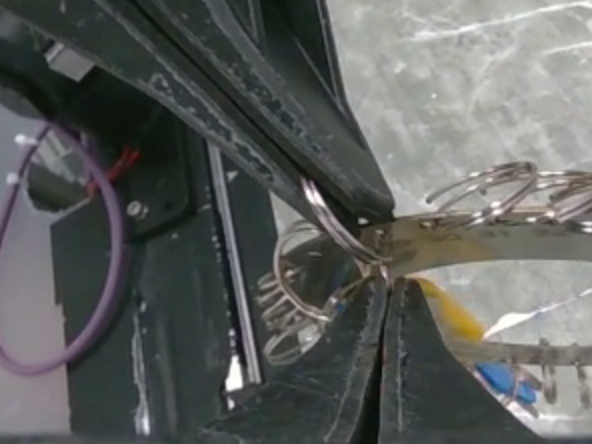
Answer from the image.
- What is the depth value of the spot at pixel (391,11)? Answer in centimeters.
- 50.3 centimeters
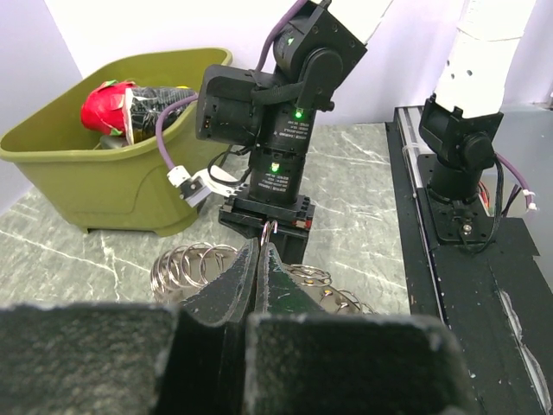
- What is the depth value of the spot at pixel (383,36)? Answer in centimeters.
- 63.8 centimeters
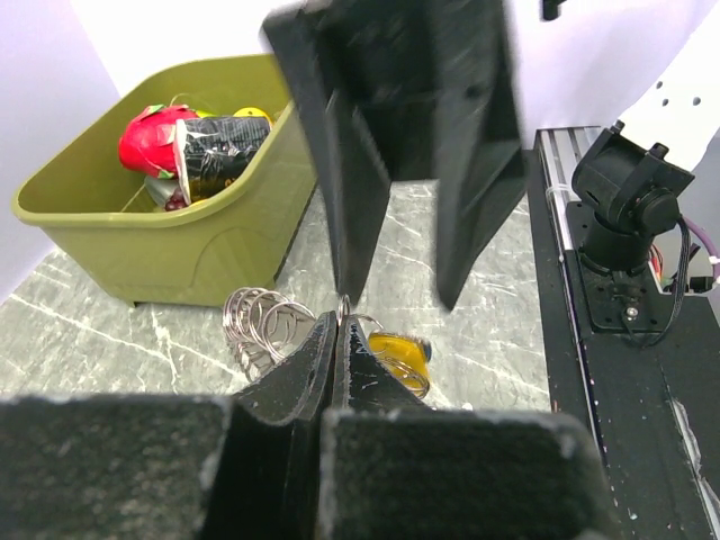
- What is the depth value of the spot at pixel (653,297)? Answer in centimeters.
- 44.2 centimeters
